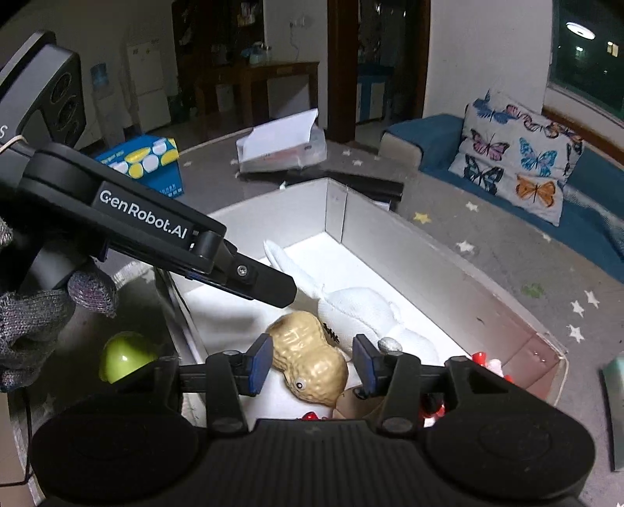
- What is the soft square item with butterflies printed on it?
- A cushion
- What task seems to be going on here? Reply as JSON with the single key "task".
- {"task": "picking up a peanut-shaped object in an open box"}
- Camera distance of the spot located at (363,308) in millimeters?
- About 198 mm.
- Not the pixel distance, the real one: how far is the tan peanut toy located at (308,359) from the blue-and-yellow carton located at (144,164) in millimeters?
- It's about 358 mm.
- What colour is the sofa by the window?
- The sofa is blue.
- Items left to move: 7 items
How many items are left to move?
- There are 7 items left to move.
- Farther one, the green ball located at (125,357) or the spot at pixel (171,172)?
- That's the spot at pixel (171,172).
